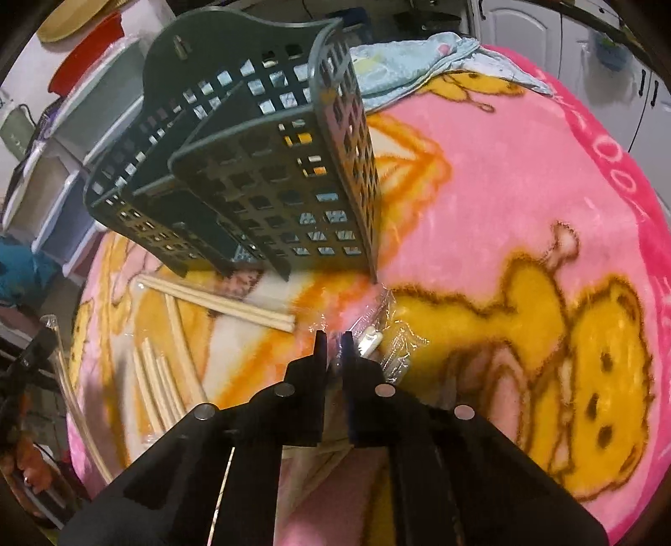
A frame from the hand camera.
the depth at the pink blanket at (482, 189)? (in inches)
5.9 in
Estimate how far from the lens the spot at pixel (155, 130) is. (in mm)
135 mm
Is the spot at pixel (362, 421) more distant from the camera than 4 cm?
Yes
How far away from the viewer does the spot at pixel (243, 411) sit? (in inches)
2.6 in
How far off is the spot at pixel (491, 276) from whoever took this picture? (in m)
0.125 m
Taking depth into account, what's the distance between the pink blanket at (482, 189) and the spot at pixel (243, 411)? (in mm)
184 mm
